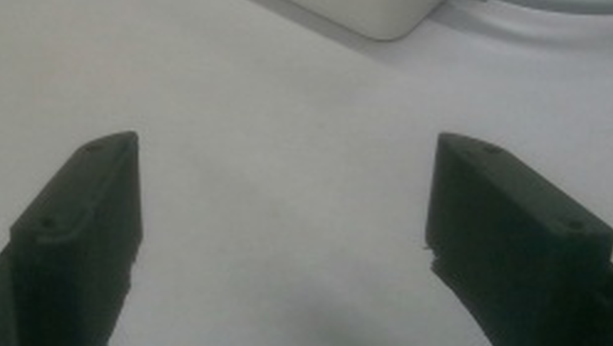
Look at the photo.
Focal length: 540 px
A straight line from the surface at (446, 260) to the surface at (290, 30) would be 5.3 inches long.
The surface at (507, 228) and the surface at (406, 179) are 3.5 inches apart.
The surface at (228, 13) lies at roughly 8.5 inches from the camera.
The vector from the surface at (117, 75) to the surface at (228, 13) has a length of 2.1 inches.
